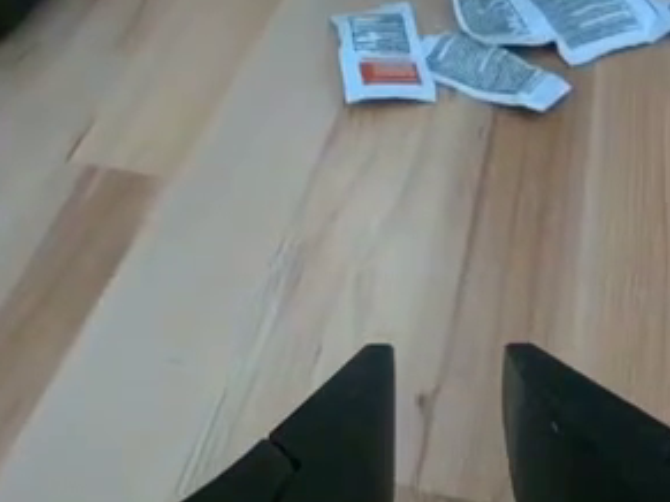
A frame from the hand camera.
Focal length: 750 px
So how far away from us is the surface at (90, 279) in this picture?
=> 22.5 centimeters
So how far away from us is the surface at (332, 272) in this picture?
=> 22.1 centimeters
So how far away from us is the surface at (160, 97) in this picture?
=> 28.0 centimeters
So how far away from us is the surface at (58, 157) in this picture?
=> 26.0 centimeters
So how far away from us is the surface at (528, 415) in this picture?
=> 9.0 centimeters
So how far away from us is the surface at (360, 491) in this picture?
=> 6.6 centimeters
